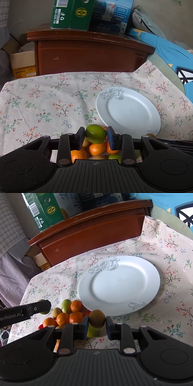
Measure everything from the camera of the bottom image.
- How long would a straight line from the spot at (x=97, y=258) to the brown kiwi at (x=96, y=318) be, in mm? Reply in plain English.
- The distance separating the spot at (x=97, y=258) and the brown kiwi at (x=96, y=318) is roughly 270 millimeters.
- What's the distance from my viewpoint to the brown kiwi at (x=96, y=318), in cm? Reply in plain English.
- From the viewpoint of this photo, the brown kiwi at (x=96, y=318) is 13.5 centimeters away.
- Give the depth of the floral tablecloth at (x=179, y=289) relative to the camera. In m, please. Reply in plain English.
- Measured from the camera, the floral tablecloth at (x=179, y=289) is 0.189 meters away.
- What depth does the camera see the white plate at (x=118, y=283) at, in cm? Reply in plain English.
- The white plate at (x=118, y=283) sits 26.2 centimeters from the camera.
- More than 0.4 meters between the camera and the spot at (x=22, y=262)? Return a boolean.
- True
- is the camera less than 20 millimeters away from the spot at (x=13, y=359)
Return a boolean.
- False
